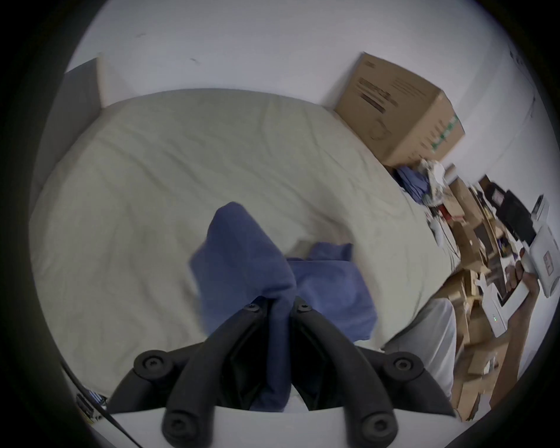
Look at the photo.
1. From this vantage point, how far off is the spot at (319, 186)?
0.426 meters
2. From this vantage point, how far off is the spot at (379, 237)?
0.401 meters
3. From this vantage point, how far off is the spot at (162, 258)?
0.229 meters
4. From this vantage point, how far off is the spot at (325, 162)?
0.501 meters
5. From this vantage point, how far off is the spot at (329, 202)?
0.406 meters
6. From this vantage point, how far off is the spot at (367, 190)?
0.498 meters
